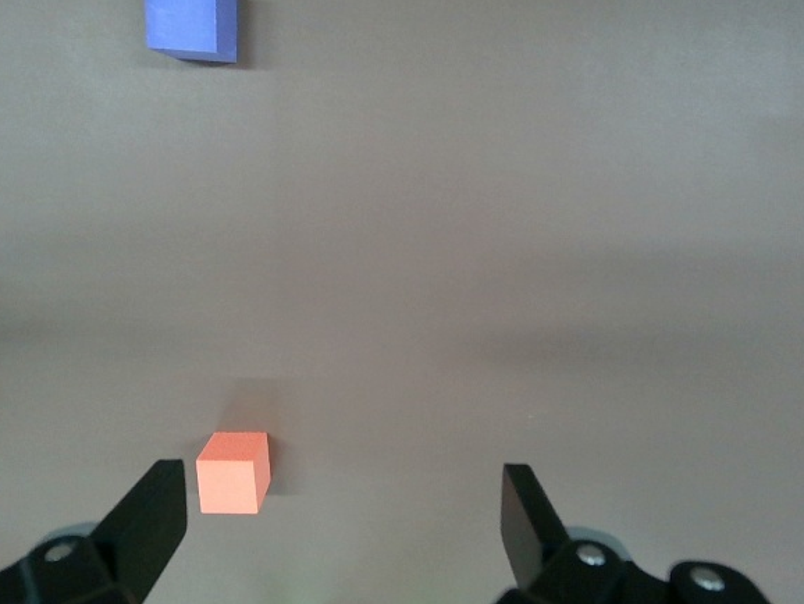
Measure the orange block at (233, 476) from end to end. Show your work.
Real size ≈ 8.3 cm
Endpoints: (233, 432), (233, 512)
Size in pixels = 512 − 432 = 80 px
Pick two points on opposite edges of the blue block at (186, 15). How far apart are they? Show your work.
Real size ≈ 7.7 cm
Endpoints: (144, 14), (236, 18)
Size in pixels = √((236 − 144)² + (18 − 14)²) = 92 px
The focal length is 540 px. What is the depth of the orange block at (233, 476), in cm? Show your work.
Distance from the camera = focal length × real size / size in pixels = 540 × 8.3 / 80 = 56.0 cm
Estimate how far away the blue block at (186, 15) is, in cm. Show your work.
Distance from the camera = focal length × real size / size in pixels = 540 × 7.7 / 92 = 45.2 cm
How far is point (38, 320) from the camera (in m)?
0.58
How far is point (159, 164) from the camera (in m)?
0.53
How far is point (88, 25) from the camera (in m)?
0.50
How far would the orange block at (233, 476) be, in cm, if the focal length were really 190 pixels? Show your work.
Distance from the camera = focal length × real size / size in pixels = 190 × 8.3 / 80 = 19.7 cm
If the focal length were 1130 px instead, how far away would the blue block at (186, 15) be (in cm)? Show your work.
Distance from the camera = focal length × real size / size in pixels = 1130 × 7.7 / 92 = 94.6 cm
